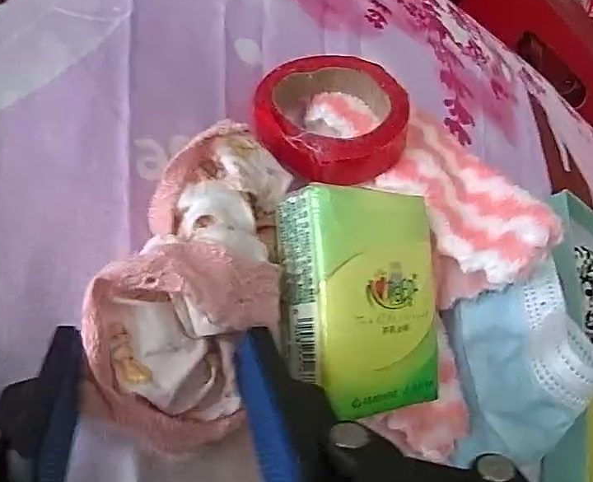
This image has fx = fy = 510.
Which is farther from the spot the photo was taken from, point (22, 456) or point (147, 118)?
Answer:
point (147, 118)
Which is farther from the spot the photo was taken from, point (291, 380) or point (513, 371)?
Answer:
point (513, 371)
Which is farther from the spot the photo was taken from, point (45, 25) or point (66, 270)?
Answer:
point (45, 25)
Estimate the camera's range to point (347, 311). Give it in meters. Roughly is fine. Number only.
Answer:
0.13
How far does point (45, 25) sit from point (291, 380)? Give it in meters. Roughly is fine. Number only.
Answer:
0.14
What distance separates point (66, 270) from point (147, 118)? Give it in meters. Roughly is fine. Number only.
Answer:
0.06
